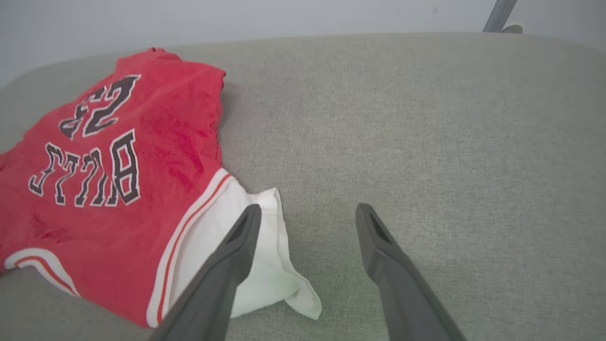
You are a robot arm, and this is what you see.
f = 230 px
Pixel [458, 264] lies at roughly eighteen centimetres from the camera.
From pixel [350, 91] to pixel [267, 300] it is twenty-three centimetres.
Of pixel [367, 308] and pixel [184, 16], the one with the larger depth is pixel [184, 16].
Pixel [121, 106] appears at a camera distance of twenty-four centimetres.
